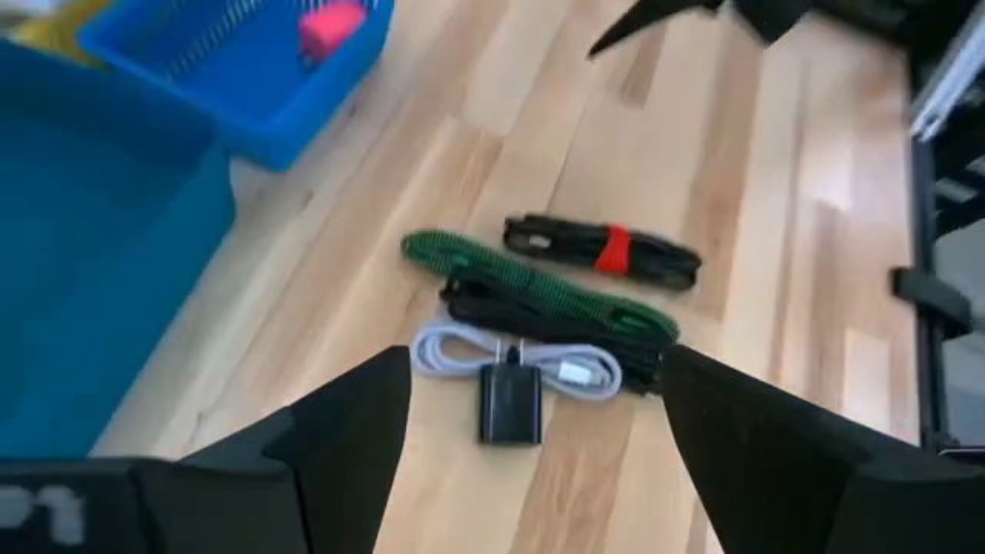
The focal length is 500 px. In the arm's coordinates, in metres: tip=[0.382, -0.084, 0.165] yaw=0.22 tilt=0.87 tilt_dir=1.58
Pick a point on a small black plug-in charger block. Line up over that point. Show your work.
Small black plug-in charger block: pixel (508, 377)
Going straight down, the gripper lands at: (440, 472)
Offset right in the picture ≈ 0.028 m
Offset up in the picture ≈ 0.041 m
Picture right, in the arm's axes = (cos(yaw), sin(yaw)) = (cos(0.22), sin(0.22)) = (0.976, 0.218)
Picture up, in the arm's axes = (-sin(yaw), cos(yaw)) = (-0.218, 0.976)
Move = offset right × picture right + offset up × picture up = 0.028 × (0.976, 0.218) + 0.041 × (-0.218, 0.976) = (0.018, 0.046) m
Goal = tip + move = (0.382, -0.084) + (0.018, 0.046) = (0.400, -0.038) m
Distance to move = √(0.018² + 0.046²) = 0.049 m
Lined up before the move (within 0.02 m)? 0.049 ≥ 0.02, so no
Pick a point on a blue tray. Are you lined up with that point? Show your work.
Blue tray: pixel (231, 66)
Going straight down, the gripper lands at: (440, 472)
Offset right in the picture ≈ -0.153 m
Offset up in the picture ≈ 0.246 m
Picture right, in the arm's axes = (cos(yaw), sin(yaw)) = (cos(0.22), sin(0.22)) = (0.976, 0.218)
Picture up, in the arm's axes = (-sin(yaw), cos(yaw)) = (-0.218, 0.976)
Move = offset right × picture right + offset up × picture up = -0.153 × (0.976, 0.218) + 0.246 × (-0.218, 0.976) = (-0.203, 0.207) m
Goal = tip + move = (0.382, -0.084) + (-0.203, 0.207) = (0.179, 0.123) m
Distance to move = √((-0.203)² + 0.207²) = 0.290 m
Lined up (within 0.02 m)? 0.290 ≥ 0.02, so no
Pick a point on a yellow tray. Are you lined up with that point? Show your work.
Yellow tray: pixel (46, 33)
Going straight down, the gripper lands at: (440, 472)
Offset right in the picture ≈ -0.219 m
Offset up in the picture ≈ 0.195 m
Picture right, in the arm's axes = (cos(yaw), sin(yaw)) = (cos(0.22), sin(0.22)) = (0.976, 0.218)
Picture up, in the arm's axes = (-sin(yaw), cos(yaw)) = (-0.218, 0.976)
Move = offset right × picture right + offset up × picture up = -0.219 × (0.976, 0.218) + 0.195 × (-0.218, 0.976) = (-0.256, 0.143) m
Goal = tip + move = (0.382, -0.084) + (-0.256, 0.143) = (0.126, 0.059) m
Distance to move = √((-0.256)² + 0.143²) = 0.293 m
Lined up (within 0.02 m)? 0.293 ≥ 0.02, so no
